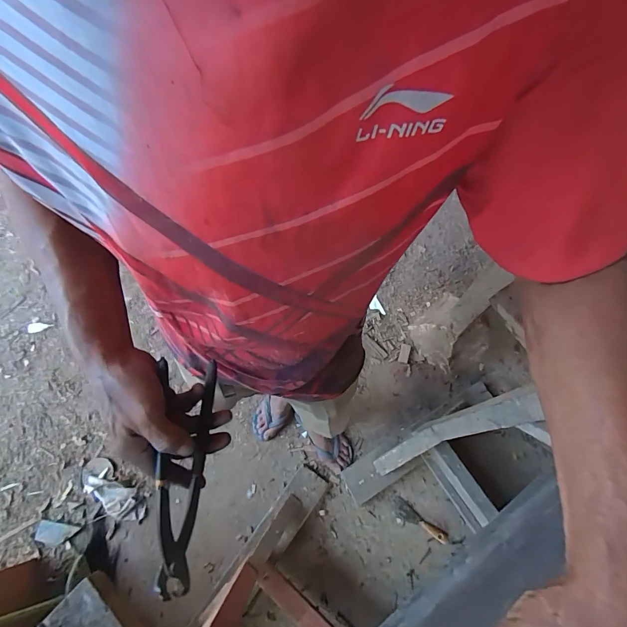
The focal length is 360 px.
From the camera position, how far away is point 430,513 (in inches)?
45.68

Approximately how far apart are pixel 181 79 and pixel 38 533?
58.35 inches

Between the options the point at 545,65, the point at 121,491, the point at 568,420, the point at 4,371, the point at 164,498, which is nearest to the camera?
the point at 545,65

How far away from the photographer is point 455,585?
1.139 ft

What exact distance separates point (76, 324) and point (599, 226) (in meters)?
0.431

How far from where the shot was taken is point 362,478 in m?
1.176

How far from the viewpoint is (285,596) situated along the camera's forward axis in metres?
1.018

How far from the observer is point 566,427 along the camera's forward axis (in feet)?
0.812

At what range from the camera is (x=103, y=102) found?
0.167m

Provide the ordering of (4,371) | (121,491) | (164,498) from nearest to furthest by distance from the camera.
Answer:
(164,498), (121,491), (4,371)

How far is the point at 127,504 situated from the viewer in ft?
3.750

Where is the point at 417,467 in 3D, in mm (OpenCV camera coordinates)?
(346, 512, 1189)

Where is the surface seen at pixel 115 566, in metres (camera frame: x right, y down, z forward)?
(-0.597, 0.764, 1.075)

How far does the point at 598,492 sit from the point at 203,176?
0.300 metres

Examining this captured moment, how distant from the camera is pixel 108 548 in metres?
1.103

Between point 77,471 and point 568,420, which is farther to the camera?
point 77,471

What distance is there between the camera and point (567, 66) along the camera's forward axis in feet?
0.597

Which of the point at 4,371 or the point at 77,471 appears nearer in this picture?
the point at 77,471

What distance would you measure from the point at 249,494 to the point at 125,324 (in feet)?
3.240

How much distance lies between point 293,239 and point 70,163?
14.2 centimetres

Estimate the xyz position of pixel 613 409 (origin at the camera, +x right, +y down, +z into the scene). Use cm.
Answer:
(19.7, 6.3, 23.4)

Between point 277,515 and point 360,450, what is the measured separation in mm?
338

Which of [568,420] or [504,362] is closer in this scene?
[568,420]
